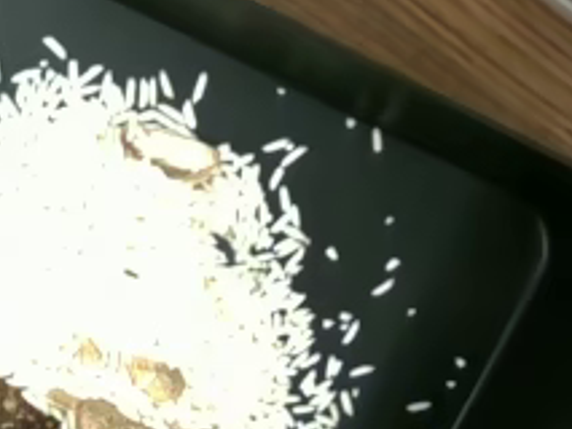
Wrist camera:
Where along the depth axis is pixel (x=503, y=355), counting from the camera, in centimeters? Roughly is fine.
23
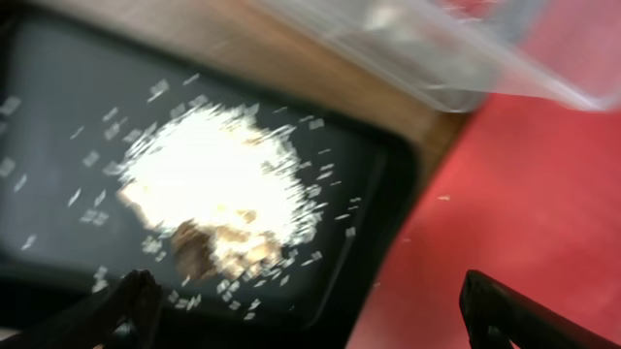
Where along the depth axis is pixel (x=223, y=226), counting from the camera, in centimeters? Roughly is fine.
21
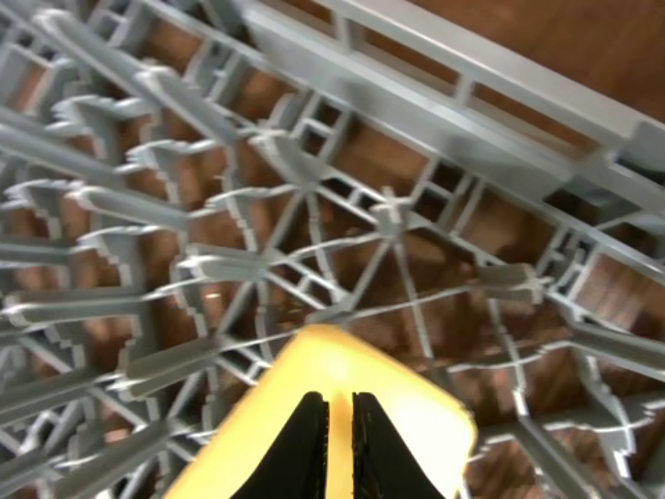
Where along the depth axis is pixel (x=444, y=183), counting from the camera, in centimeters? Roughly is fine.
24
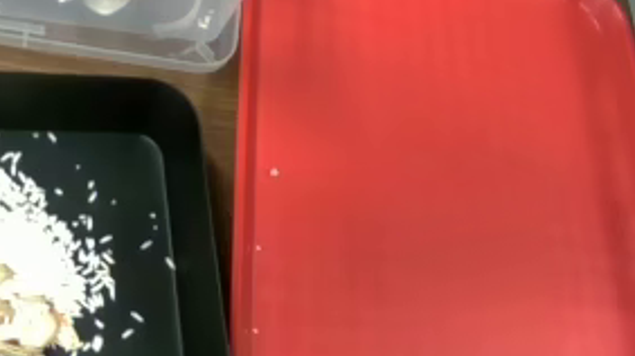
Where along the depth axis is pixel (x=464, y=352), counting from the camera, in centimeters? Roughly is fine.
41
